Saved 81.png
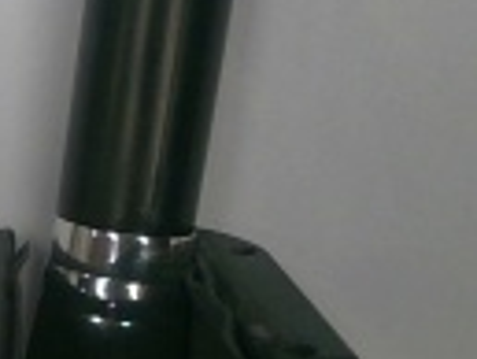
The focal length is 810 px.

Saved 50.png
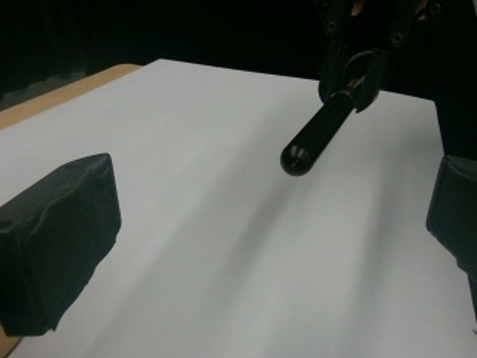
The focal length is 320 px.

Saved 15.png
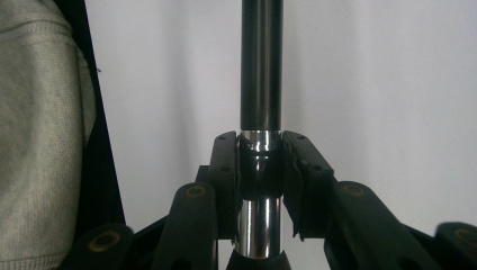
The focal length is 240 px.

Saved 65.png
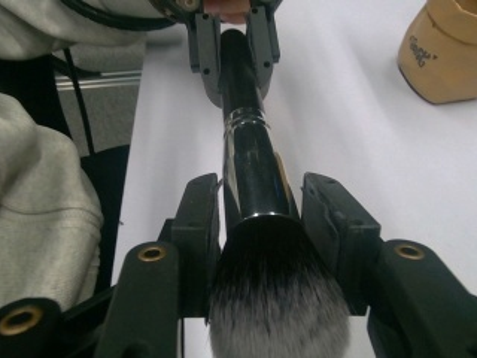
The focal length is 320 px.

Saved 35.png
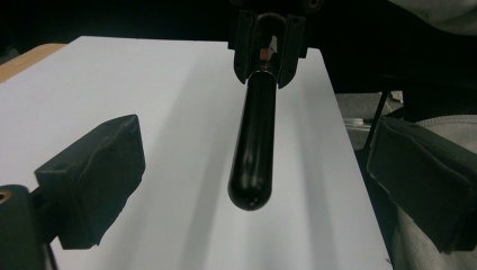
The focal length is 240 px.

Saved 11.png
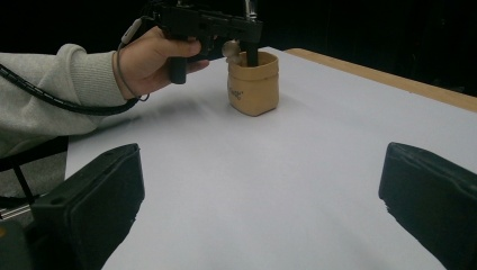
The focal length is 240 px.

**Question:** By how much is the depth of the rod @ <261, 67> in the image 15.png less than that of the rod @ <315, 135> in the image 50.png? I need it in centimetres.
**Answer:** 7.4 cm

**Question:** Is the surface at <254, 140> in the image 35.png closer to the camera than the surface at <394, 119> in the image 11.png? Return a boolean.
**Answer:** true

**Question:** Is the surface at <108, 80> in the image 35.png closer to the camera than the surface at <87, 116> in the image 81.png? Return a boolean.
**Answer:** false

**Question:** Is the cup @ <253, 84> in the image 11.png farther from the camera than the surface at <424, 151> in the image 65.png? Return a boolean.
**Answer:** true

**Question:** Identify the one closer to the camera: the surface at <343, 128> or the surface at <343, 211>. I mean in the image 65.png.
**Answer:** the surface at <343, 211>

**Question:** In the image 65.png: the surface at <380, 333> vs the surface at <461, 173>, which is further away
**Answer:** the surface at <461, 173>

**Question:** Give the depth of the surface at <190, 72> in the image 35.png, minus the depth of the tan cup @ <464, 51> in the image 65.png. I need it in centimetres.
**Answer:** 17.0 cm

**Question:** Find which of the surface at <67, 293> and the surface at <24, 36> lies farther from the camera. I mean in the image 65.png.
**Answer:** the surface at <24, 36>

